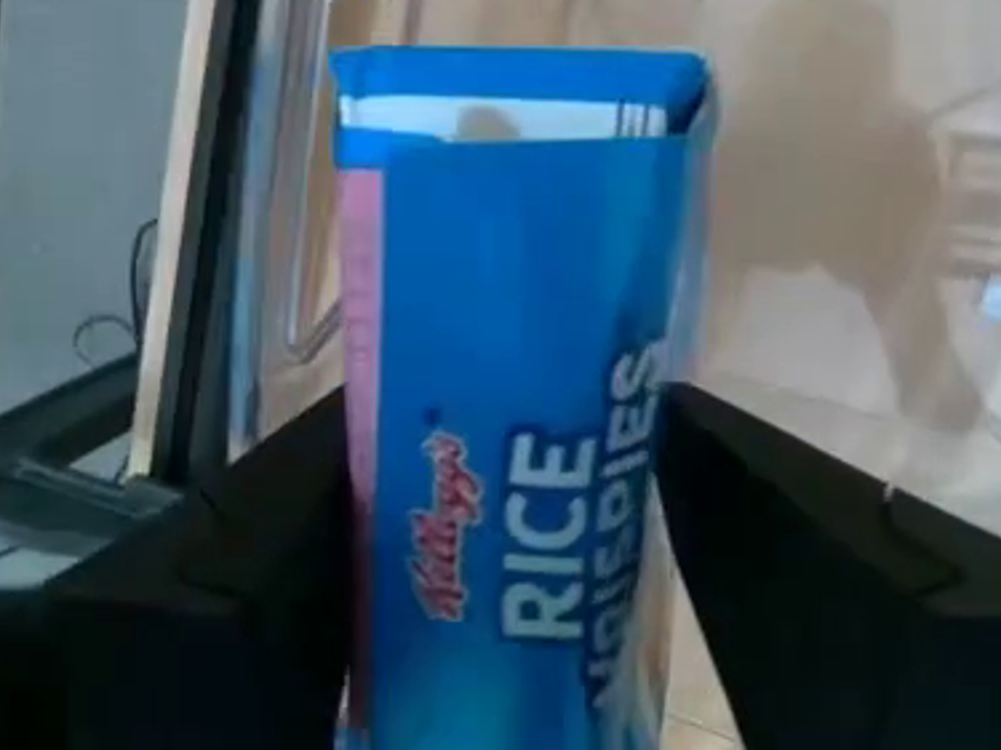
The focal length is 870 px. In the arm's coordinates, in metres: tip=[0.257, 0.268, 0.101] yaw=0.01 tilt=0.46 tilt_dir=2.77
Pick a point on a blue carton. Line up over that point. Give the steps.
Blue carton: pixel (516, 361)
Spot straight below the gripper: (521, 427)
Gap right in the image ≈ 0.011 m
Gap up in the image ≈ 0.020 m
Image right, in the arm's axes = (cos(yaw), sin(yaw)) = (cos(0.01), sin(0.01)) = (1.000, 0.010)
Image up, in the arm's axes = (-sin(yaw), cos(yaw)) = (-0.010, 1.000)
Move = gap right × image right + gap up × image up = 0.011 × (1.000, 0.010) + 0.020 × (-0.010, 1.000) = (0.011, 0.020) m
Target = tip + move = (0.257, 0.268) + (0.011, 0.020) = (0.268, 0.288) m
Distance to move = √(0.011² + 0.020²) = 0.023 m
Already lined up (within 0.02 m)? 0.023 ≥ 0.02, so no
